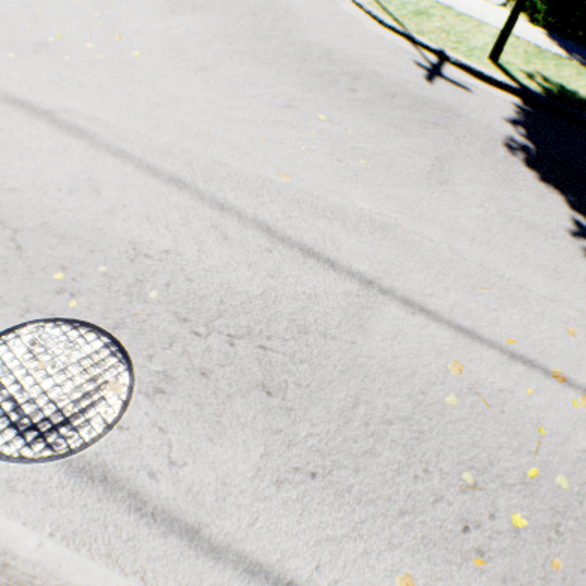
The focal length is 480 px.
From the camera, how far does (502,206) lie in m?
5.89

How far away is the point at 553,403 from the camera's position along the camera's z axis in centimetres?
406

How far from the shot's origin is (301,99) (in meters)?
6.53

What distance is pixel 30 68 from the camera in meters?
5.82

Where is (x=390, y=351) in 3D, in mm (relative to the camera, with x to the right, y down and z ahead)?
(857, 524, 4134)

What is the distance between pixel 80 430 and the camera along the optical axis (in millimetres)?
3224

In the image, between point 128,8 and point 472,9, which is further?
point 472,9

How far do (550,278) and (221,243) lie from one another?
11.6 ft

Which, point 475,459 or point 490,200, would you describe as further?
point 490,200

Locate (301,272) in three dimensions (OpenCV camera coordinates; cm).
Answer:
(9, -18, 456)

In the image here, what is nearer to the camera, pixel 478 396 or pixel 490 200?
pixel 478 396

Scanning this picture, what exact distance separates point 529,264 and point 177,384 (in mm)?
3986

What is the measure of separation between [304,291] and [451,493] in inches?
82.4

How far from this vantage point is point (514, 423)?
12.7 feet

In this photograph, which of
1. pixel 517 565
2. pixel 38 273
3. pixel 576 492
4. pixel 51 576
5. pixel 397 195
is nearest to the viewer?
pixel 51 576

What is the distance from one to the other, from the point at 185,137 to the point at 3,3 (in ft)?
11.0

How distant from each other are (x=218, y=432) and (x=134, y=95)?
4303 mm

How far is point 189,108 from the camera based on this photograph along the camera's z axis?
5904mm

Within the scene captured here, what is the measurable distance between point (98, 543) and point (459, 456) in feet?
8.51

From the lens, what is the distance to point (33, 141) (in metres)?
5.01

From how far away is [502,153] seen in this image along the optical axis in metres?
6.71

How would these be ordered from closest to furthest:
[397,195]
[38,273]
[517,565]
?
[517,565]
[38,273]
[397,195]

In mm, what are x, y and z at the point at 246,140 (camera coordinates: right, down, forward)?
(-522, -1728, 5721)
